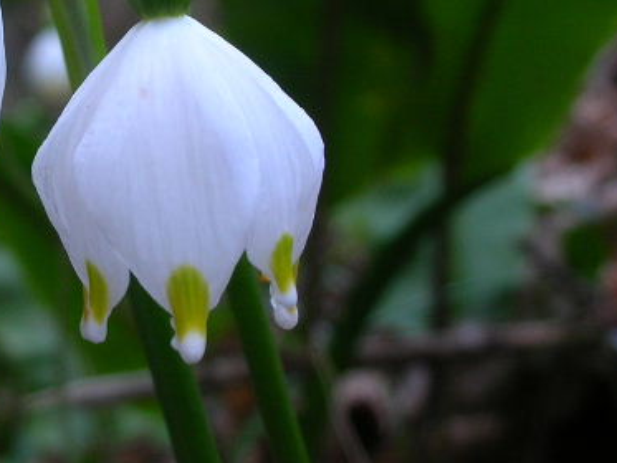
In this photo, does the spot at (214, 233) lie less than 5cm from the point the shot was taken from? Answer yes or no.
no
The spot at (70, 187) to the spot at (242, 162), how far? I need it in centimetres. Roughly is fine.
1cm
Tell me the distance from the viewpoint to the white petal seen at (278, 174). I need it in centimetres. Roughly is fine.
13cm
Please report the distance between the lens and the spot at (70, 187). I need it in centimetres. Roughly is fine.
13cm
Can you tell how far the spot at (154, 14) is from the camera? I need it in centimetres. Roughly is fine.
13cm
